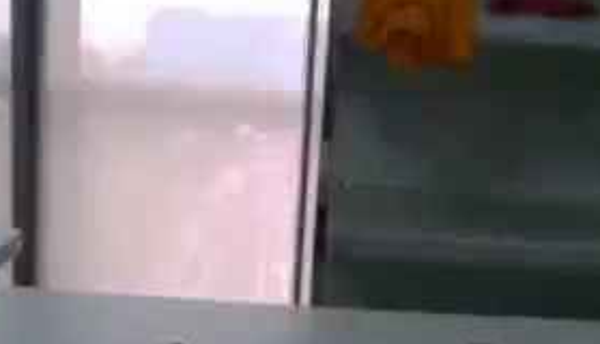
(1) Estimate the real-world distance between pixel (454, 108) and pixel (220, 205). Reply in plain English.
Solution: Between pixel (454, 108) and pixel (220, 205), the distance is 0.62 m.
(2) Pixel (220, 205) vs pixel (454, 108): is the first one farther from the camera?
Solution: Yep
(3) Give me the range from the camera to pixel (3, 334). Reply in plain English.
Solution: Relative to the camera, pixel (3, 334) sits at a depth of 0.52 m.
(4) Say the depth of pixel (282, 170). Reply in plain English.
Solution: The z-distance from the camera to pixel (282, 170) is 1.74 m.
